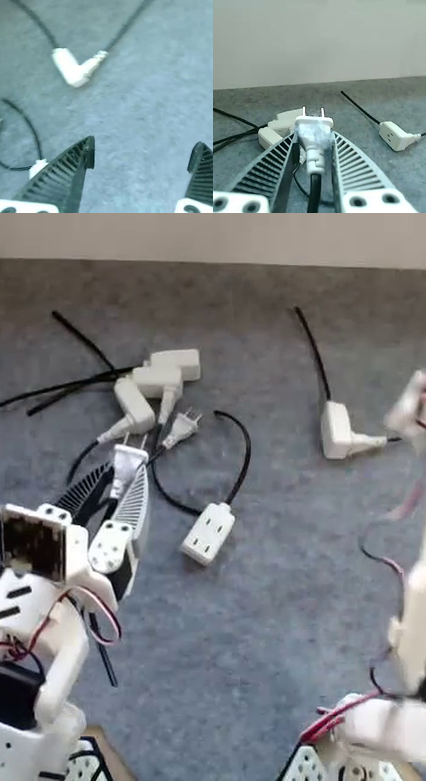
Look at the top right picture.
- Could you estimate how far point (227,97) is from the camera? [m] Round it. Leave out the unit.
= 0.41
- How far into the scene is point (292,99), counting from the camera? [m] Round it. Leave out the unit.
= 0.43
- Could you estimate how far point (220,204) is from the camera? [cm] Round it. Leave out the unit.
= 7
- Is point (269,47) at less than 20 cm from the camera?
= Nope
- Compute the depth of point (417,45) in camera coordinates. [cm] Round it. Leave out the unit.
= 53
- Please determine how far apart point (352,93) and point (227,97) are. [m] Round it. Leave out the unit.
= 0.28
